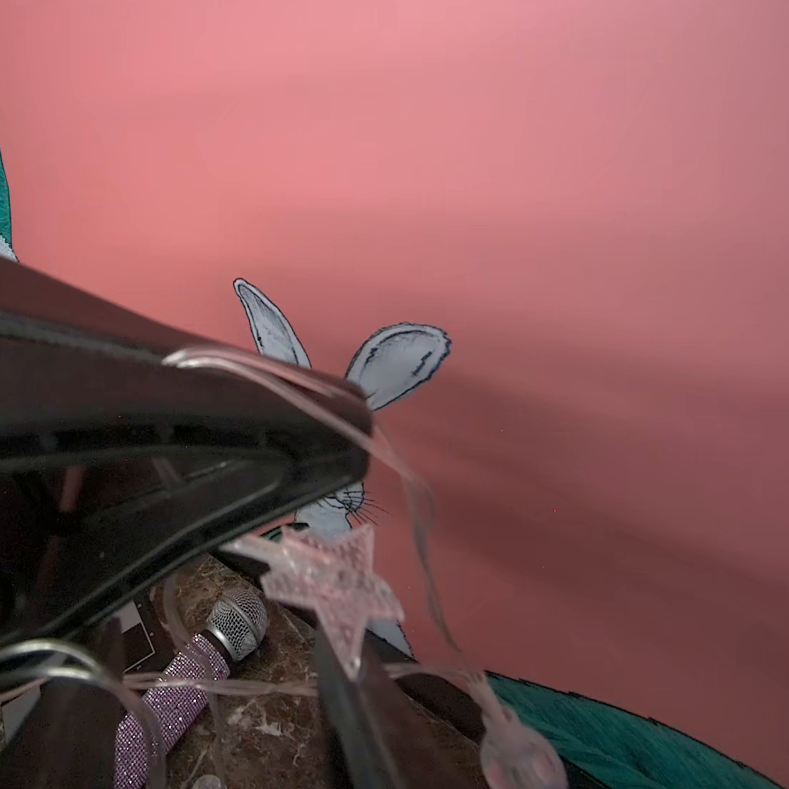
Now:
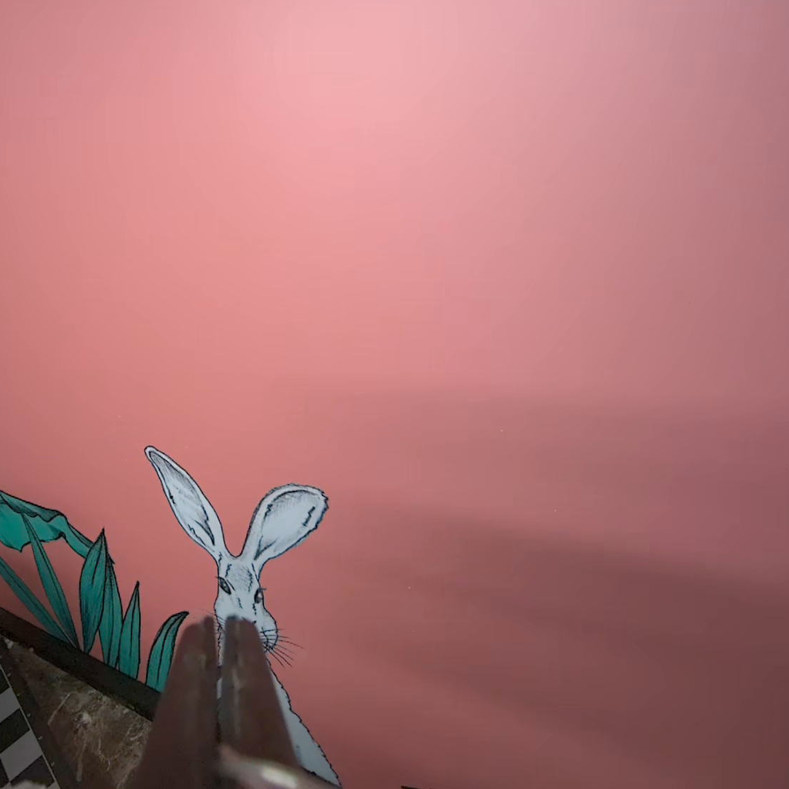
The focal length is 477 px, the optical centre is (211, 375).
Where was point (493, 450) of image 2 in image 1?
[726, 271]
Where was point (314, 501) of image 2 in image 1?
[432, 344]
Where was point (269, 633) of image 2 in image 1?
[356, 494]
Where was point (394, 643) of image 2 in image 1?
[507, 519]
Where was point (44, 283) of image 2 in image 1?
[131, 78]
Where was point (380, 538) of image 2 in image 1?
[514, 393]
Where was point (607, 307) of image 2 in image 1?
out of view
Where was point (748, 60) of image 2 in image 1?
out of view
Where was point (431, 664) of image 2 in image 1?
[551, 548]
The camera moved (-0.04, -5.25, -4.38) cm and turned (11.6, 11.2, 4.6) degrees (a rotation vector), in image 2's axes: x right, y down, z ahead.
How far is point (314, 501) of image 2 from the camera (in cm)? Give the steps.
Same point in image 1: (432, 344)
Lens distortion: small, but non-square pixels can throw off triangulation
Depth ≈ 35.7 cm
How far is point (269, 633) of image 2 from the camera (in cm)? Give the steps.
Same point in image 1: (356, 494)
Lens distortion: small, but non-square pixels can throw off triangulation
Depth ≈ 43.0 cm
